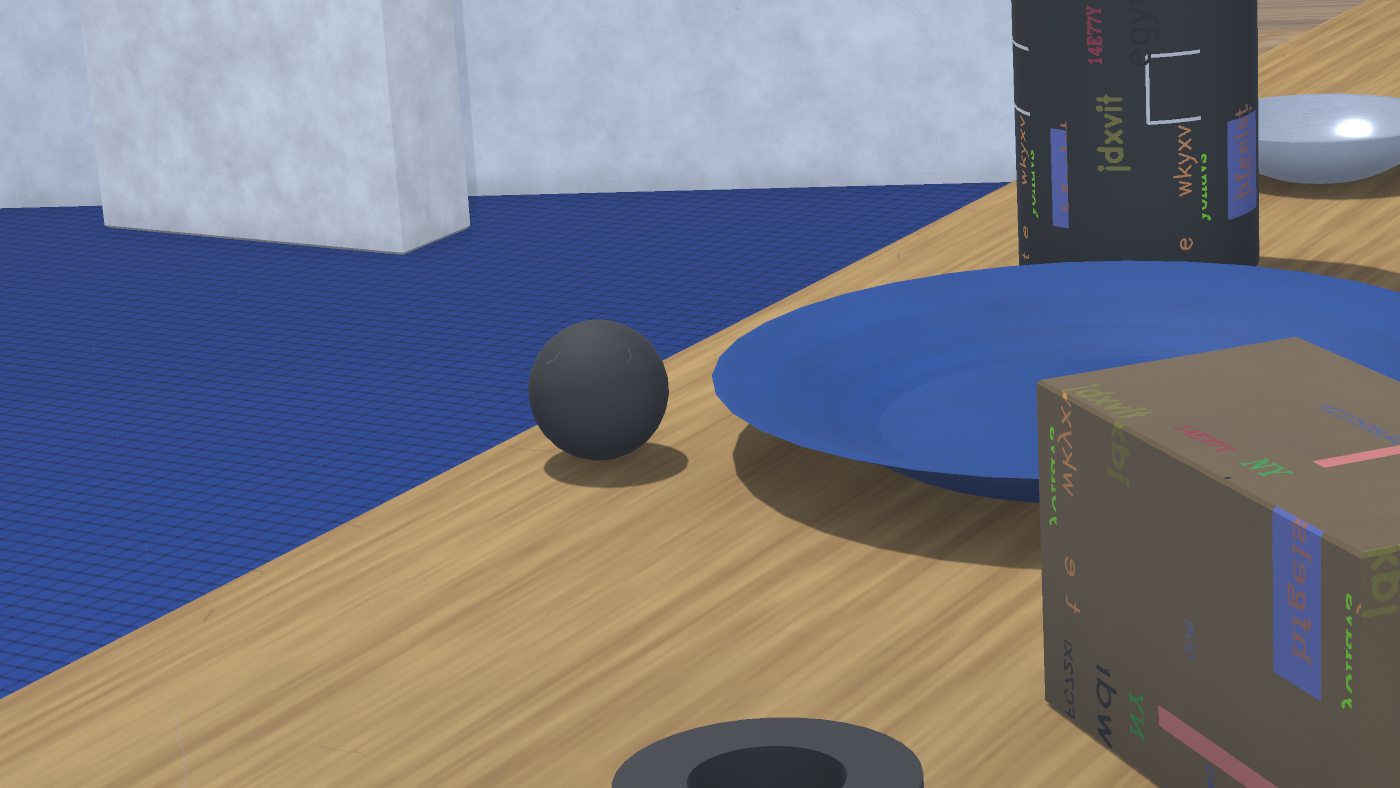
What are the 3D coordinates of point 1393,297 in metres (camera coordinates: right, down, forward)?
(0.206, -0.029, 0.925)

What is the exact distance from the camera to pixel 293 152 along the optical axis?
3.892 meters

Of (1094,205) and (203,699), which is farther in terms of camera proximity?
(1094,205)

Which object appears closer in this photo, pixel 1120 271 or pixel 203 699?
pixel 203 699

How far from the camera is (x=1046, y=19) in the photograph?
3.262 feet

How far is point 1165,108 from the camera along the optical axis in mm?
988

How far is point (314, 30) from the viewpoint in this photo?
12.538 feet

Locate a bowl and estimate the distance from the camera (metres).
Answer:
(1328, 126), 1.207 metres

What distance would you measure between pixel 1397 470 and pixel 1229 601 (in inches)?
1.61

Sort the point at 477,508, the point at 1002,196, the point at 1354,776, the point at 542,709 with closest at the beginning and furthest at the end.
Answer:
the point at 1354,776 → the point at 542,709 → the point at 477,508 → the point at 1002,196

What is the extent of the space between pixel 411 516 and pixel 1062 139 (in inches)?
10.76

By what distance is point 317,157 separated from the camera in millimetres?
3874

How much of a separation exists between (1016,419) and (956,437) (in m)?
0.023

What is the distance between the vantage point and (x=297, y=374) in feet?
11.023

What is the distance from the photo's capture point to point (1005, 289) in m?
0.973

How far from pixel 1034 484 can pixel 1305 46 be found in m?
0.672

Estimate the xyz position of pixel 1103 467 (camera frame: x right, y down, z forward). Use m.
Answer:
(0.084, 0.015, 0.651)

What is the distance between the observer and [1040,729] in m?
0.683
